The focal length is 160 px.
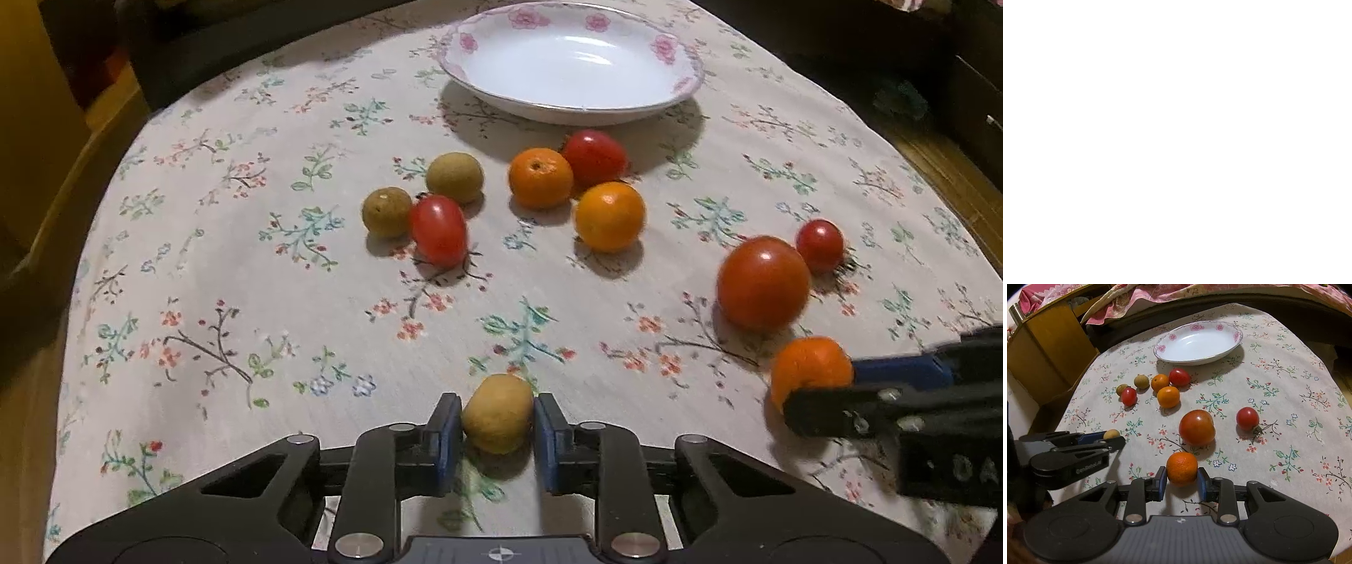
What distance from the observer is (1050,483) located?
90mm

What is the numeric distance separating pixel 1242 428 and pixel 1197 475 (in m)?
0.086

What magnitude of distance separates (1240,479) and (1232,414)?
88 millimetres

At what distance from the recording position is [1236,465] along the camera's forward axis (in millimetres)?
171

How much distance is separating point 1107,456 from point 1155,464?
6.5cm

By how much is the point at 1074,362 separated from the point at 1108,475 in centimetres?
86.3

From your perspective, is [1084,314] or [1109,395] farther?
[1084,314]

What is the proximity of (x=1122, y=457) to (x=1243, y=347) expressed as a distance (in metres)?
0.307

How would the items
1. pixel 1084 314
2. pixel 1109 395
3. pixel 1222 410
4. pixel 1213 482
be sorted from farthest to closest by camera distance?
pixel 1084 314, pixel 1109 395, pixel 1222 410, pixel 1213 482

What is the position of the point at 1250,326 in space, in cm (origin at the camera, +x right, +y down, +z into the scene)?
(17.7, -27.3, 31.5)

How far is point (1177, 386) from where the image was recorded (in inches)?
10.46

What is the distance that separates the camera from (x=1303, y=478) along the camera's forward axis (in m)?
0.136

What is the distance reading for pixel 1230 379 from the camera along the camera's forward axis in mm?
240

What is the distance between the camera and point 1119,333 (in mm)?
440

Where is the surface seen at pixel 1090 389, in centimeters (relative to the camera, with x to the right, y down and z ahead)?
(-22.9, -11.3, 35.1)

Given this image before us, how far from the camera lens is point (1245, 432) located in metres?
0.189

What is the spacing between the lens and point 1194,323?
1.073 feet

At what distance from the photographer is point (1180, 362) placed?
0.247 m

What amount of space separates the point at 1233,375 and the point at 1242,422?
0.352ft

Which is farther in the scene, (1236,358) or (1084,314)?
(1084,314)

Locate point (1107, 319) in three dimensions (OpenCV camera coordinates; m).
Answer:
(-0.243, -0.379, 0.394)

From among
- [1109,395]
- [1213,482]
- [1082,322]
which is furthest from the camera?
[1082,322]

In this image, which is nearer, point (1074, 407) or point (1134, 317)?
point (1074, 407)
